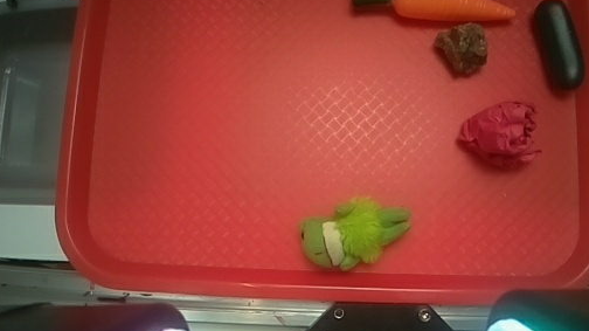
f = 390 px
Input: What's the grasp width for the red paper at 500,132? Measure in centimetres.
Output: Roughly 5.2 cm.
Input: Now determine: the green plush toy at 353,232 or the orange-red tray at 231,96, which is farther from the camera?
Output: It's the orange-red tray.
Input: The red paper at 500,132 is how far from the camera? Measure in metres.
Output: The red paper at 500,132 sits about 0.251 m away.
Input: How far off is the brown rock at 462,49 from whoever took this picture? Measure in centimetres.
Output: Roughly 27.4 cm from the viewpoint.
